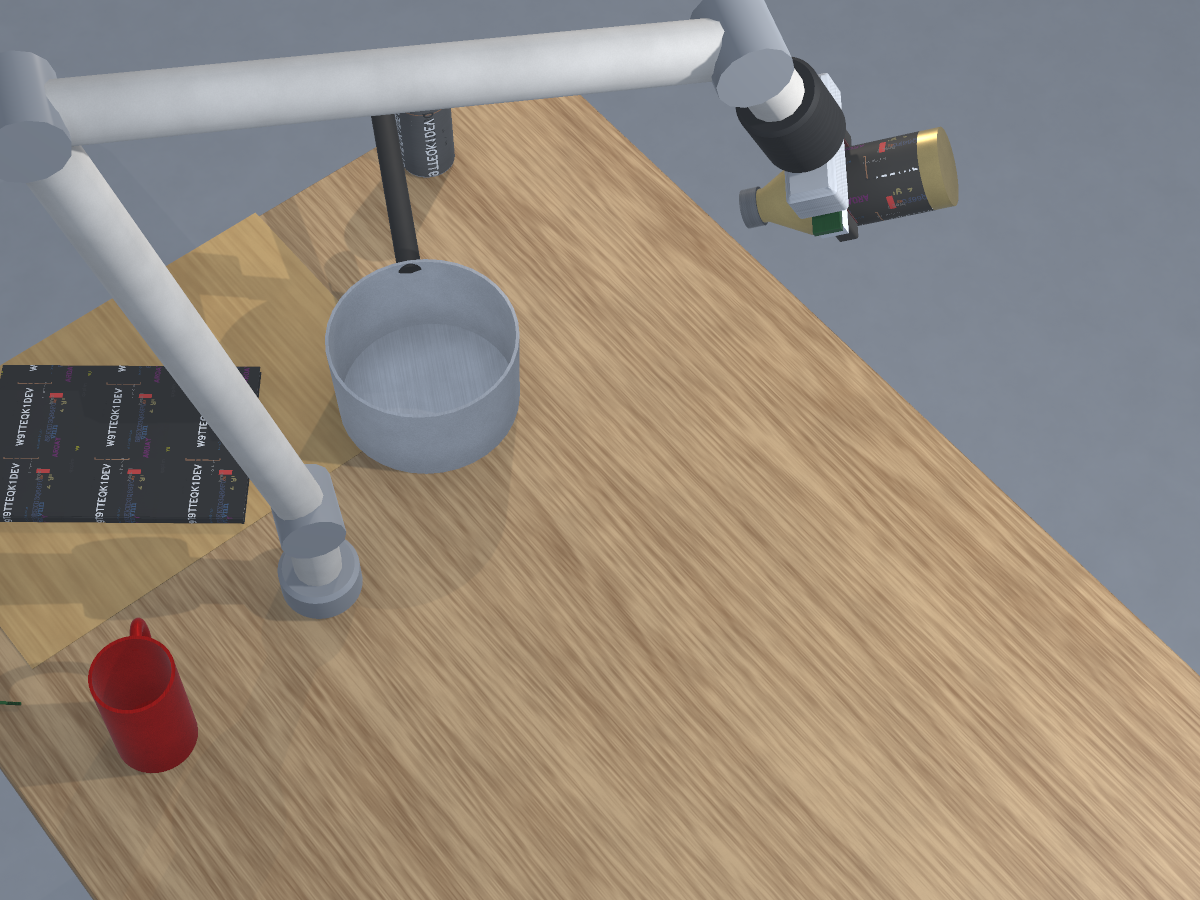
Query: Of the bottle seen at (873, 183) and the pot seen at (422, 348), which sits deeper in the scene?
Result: The pot.
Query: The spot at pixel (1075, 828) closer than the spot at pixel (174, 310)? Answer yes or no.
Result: No.
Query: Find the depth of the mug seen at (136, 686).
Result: About 1.72 meters.
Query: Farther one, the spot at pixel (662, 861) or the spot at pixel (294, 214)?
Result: The spot at pixel (294, 214).
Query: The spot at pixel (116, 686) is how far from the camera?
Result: About 1.70 meters.
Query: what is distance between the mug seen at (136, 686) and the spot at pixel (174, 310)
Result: About 0.43 meters.
